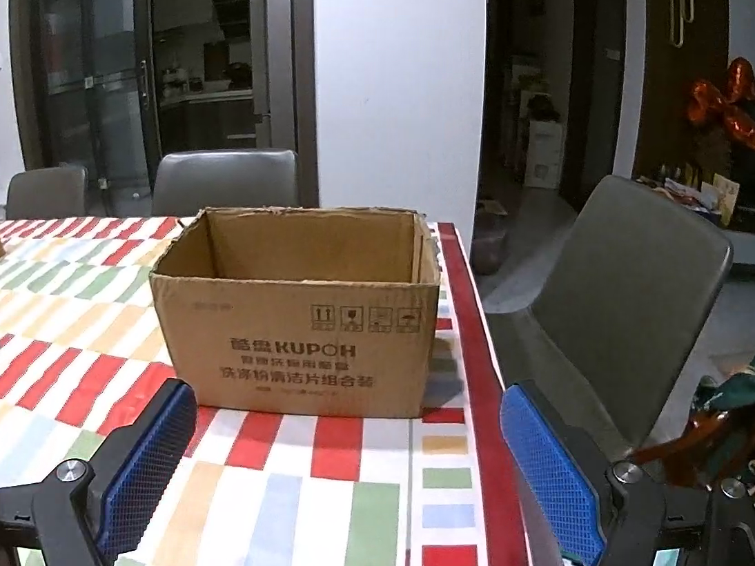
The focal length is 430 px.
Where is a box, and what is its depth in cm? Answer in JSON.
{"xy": [282, 310], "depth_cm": 31.8}
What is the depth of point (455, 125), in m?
1.428
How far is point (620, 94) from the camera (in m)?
2.161
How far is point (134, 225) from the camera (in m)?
0.825
